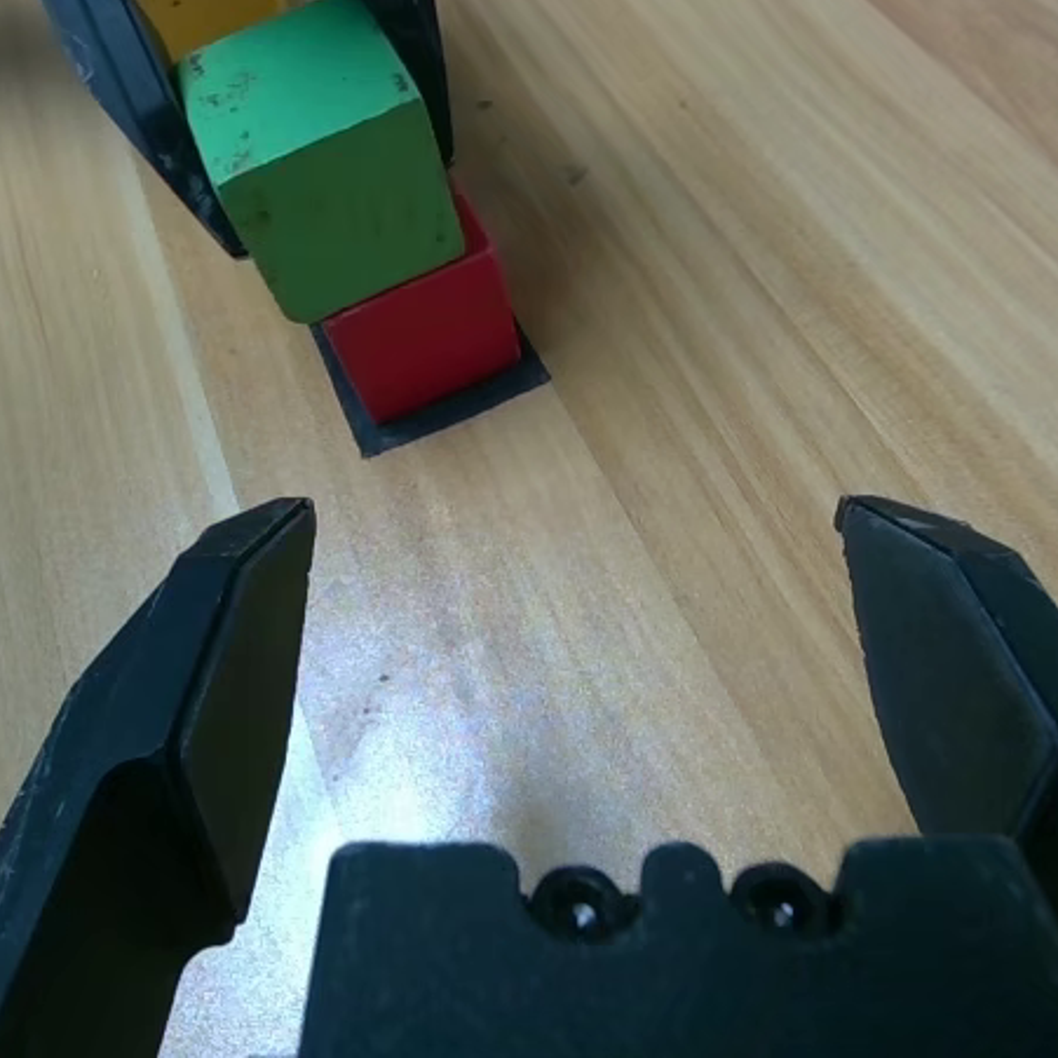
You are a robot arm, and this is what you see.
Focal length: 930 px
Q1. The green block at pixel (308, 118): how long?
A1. 2.2in

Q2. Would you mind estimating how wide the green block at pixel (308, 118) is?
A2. 1.5in

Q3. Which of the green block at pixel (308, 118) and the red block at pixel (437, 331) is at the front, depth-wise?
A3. The green block

